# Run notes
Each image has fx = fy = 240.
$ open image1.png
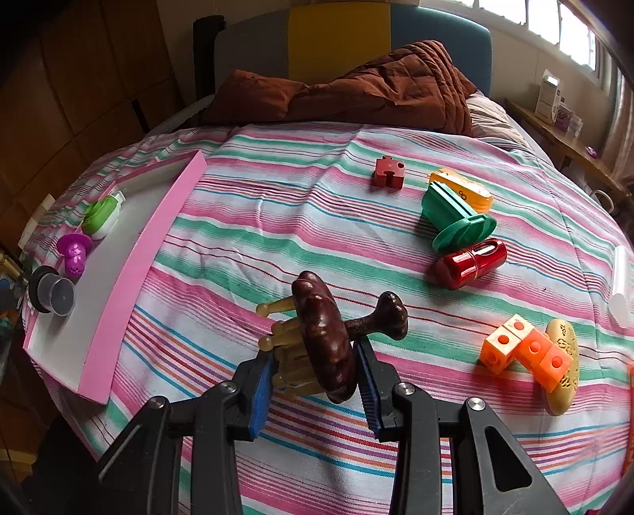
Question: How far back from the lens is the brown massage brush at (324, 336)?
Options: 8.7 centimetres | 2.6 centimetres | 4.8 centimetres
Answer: 8.7 centimetres

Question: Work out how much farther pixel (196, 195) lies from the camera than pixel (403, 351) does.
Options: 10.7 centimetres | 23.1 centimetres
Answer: 10.7 centimetres

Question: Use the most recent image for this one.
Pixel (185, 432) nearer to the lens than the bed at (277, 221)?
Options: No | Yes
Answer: Yes

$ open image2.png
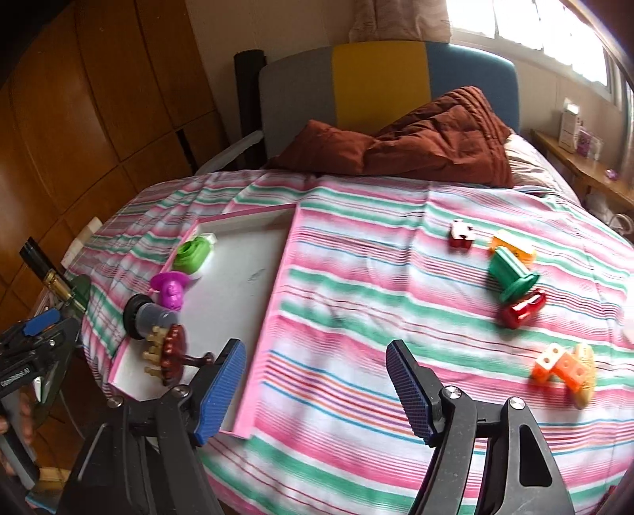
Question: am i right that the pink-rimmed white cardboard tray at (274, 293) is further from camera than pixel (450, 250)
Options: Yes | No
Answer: No

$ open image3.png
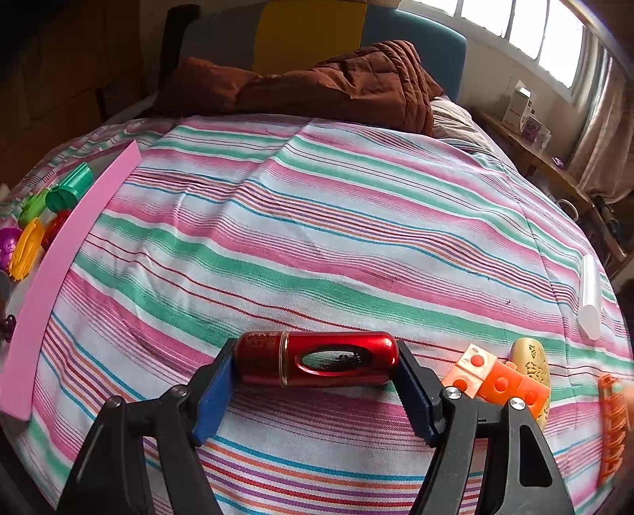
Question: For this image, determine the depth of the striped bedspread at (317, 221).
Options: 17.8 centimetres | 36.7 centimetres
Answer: 17.8 centimetres

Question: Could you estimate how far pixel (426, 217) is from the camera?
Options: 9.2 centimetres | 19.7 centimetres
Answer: 19.7 centimetres

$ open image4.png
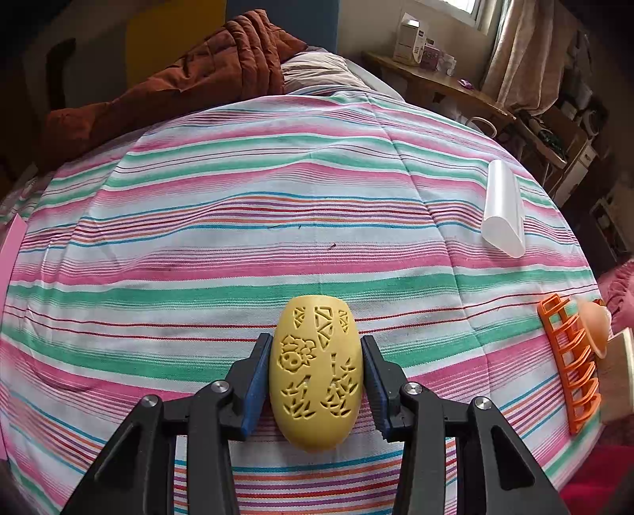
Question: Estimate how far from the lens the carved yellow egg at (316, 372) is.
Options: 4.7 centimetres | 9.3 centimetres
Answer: 9.3 centimetres

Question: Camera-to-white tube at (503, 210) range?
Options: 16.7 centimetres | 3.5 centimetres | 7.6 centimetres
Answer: 16.7 centimetres

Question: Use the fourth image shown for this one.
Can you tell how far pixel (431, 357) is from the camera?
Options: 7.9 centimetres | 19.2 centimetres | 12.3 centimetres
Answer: 12.3 centimetres

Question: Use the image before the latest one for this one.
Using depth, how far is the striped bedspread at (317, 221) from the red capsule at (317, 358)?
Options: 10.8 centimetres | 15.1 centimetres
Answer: 10.8 centimetres

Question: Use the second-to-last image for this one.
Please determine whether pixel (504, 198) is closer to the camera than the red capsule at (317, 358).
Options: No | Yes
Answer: No

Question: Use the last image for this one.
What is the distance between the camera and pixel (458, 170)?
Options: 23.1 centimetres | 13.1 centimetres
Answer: 23.1 centimetres

